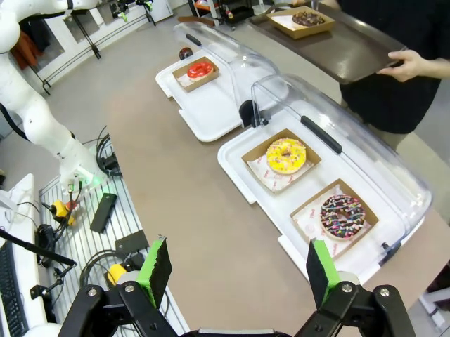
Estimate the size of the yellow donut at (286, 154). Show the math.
True span ≈ 9.1 cm
Edges: (266, 156), (305, 156)
Apparent span = 305 - 266 = 39 px
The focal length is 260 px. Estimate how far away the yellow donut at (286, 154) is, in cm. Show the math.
Depth = focal length · true span / apparent span = 260 · 9.1 / 39 = 60.7 cm
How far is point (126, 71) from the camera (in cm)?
269.0
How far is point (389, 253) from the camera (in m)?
0.394
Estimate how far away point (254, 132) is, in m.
0.649
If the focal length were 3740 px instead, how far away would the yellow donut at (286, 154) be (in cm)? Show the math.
Depth = focal length · true span / apparent span = 3740 · 9.1 / 39 = 872.7 cm
